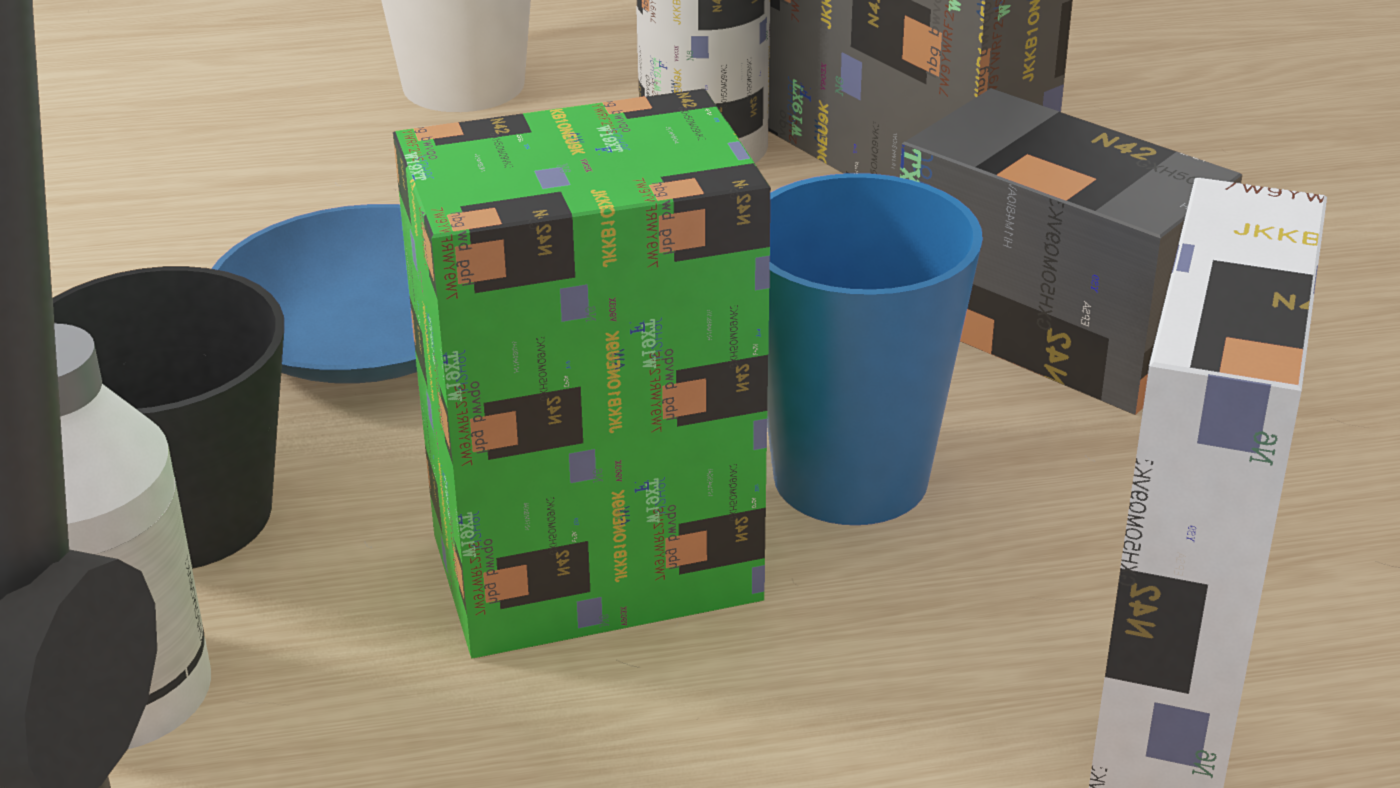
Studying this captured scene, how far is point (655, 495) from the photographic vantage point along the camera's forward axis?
0.646 metres

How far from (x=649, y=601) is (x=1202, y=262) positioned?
9.52 inches

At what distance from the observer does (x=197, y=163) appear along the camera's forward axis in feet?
3.091

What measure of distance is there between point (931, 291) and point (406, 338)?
247 millimetres

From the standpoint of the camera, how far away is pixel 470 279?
1.913 feet

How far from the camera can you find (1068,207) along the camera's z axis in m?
0.748

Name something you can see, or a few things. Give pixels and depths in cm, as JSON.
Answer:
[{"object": "cup", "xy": [863, 344], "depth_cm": 66.4}]

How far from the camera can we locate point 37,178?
408 mm

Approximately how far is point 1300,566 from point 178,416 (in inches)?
14.91

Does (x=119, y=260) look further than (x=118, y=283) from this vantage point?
Yes

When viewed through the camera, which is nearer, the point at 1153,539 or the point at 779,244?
the point at 1153,539

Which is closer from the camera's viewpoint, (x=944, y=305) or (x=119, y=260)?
(x=944, y=305)

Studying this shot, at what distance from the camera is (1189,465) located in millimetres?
476

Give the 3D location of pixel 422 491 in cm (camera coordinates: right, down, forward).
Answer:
(-10.0, 3.5, 73.7)

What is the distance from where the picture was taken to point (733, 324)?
2.029 feet

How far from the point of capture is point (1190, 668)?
1.671 ft

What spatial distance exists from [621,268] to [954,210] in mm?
152

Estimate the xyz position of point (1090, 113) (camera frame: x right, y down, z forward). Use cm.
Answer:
(18.7, -13.4, 97.8)
